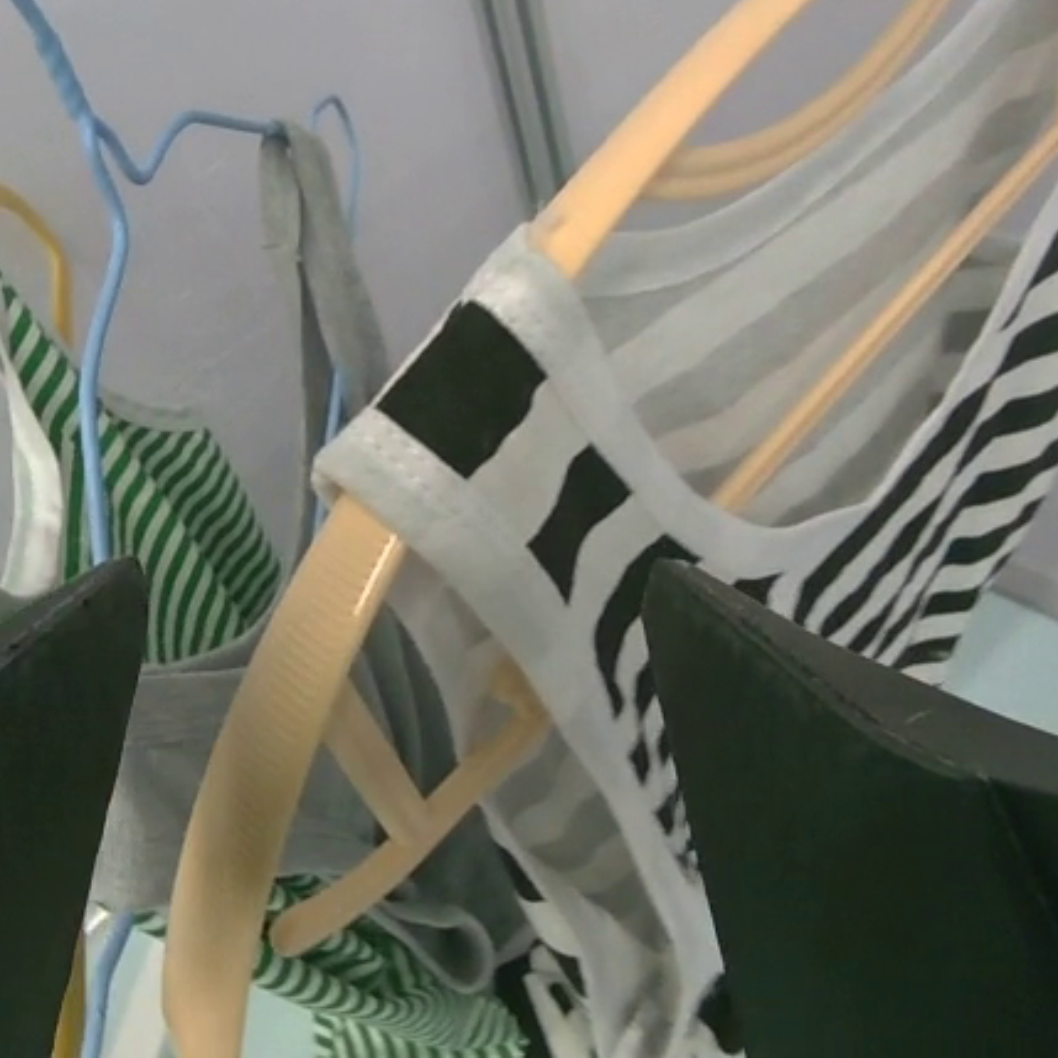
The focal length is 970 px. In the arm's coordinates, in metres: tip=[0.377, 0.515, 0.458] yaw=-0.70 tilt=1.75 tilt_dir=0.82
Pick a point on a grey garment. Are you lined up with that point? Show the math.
Grey garment: at (457, 921)
Where the gripper would land if it went straight down: (392, 580)
Offset right in the picture ≈ -0.062 m (as if seen from straight overhead; perspective puts the point's pixel right of the landing spot)
Offset up in the picture ≈ 0.076 m (as if seen from straight overhead; perspective puts the point's pixel below the landing spot)
Picture right, in the arm's axes = (cos(yaw), sin(yaw)) = (cos(-0.70), sin(-0.70)) = (0.765, -0.644)
Picture up, in the arm's axes = (-sin(yaw), cos(yaw)) = (0.644, 0.765)
Move = offset right × picture right + offset up × picture up = -0.062 × (0.765, -0.644) + 0.076 × (0.644, 0.765) = (0.002, 0.098) m
New position = tip + move = (0.377, 0.515) + (0.002, 0.098) = (0.379, 0.613) m
Length of the move = √(0.002² + 0.098²) = 0.098 m
Lined up (within 0.02 m)? 0.098 ≥ 0.02, so no
